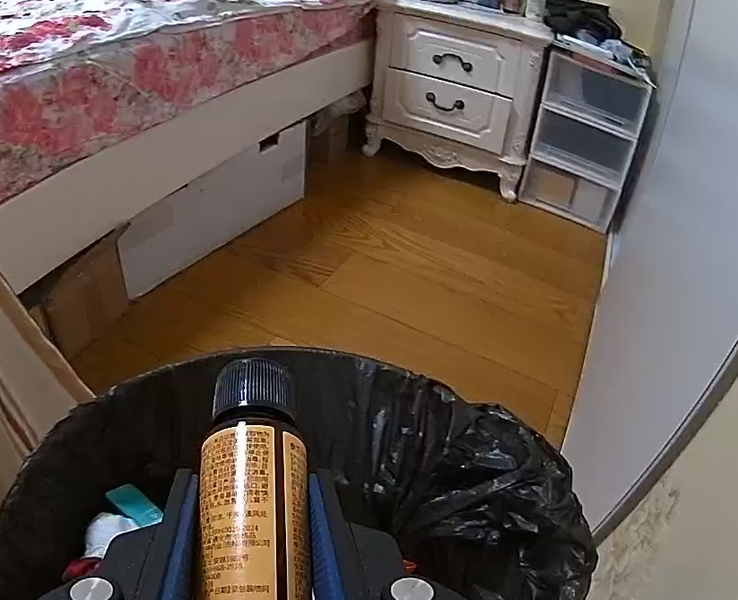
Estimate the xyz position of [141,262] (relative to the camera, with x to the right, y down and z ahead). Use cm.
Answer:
(-48.9, -8.8, 112.7)

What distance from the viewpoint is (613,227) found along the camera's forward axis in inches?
66.04

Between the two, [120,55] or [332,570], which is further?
[120,55]

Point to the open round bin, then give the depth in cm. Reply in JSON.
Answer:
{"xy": [486, 482], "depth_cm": 26.1}

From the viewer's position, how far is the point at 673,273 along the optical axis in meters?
0.650

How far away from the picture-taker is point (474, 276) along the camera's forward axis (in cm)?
140.3

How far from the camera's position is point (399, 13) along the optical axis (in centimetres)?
154.8

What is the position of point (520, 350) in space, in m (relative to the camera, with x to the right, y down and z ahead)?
(0.343, 0.106, 1.210)

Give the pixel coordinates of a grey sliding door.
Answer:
(728, 132)

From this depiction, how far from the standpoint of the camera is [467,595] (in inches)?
10.24

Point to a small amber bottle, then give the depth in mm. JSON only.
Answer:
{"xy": [251, 535], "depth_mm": 94}

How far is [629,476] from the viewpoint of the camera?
1.592 ft

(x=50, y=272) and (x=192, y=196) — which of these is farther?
(x=192, y=196)

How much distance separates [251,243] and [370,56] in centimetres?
77.7

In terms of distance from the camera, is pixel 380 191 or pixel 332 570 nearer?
pixel 332 570

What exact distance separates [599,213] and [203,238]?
1217 millimetres

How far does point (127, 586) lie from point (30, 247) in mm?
890

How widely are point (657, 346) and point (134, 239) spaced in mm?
979

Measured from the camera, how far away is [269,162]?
54.59 inches

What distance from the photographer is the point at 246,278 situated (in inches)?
50.13
